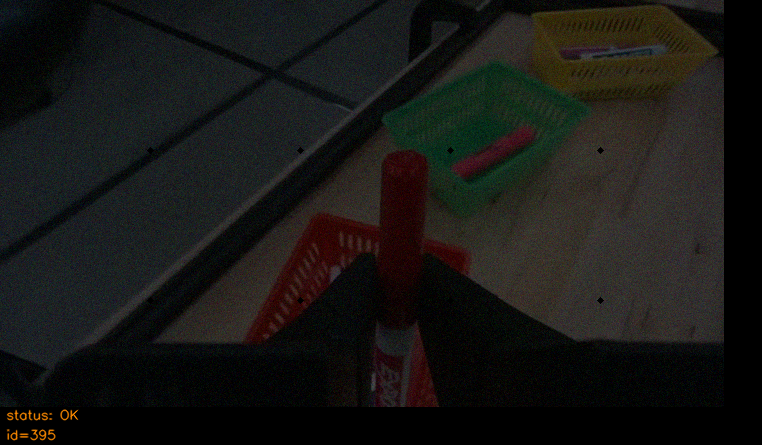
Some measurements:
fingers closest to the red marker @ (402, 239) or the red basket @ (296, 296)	the red marker
